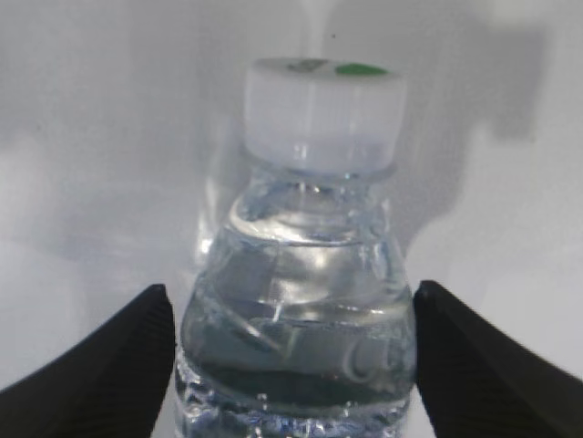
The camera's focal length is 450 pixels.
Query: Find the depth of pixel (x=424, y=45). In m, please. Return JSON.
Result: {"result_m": 0.112}
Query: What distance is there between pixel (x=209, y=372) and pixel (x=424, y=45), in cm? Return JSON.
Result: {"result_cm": 9.2}
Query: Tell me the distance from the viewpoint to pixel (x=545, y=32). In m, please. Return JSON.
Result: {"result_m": 0.111}
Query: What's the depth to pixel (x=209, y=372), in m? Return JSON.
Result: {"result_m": 0.098}
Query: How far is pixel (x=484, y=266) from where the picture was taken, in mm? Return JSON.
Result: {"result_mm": 140}
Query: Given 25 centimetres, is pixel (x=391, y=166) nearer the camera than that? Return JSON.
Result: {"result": true}
